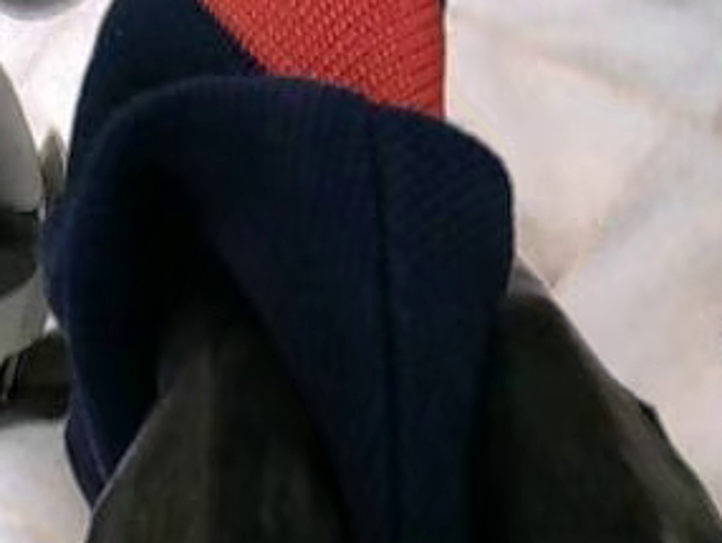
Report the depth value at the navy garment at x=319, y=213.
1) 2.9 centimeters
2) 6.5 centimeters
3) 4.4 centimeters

2) 6.5 centimeters

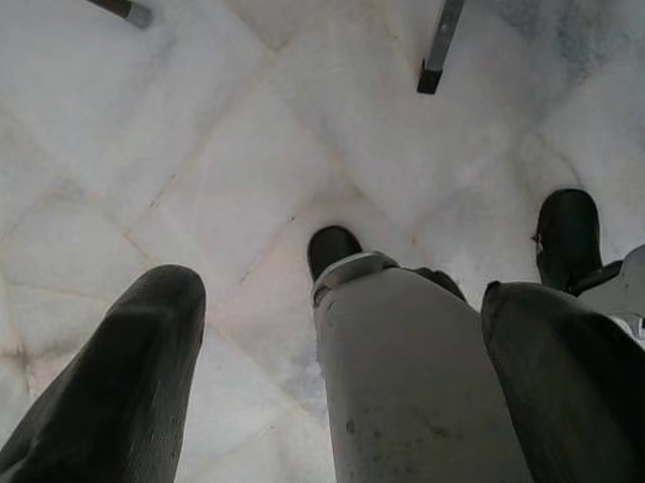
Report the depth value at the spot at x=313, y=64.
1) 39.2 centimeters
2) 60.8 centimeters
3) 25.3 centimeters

2) 60.8 centimeters

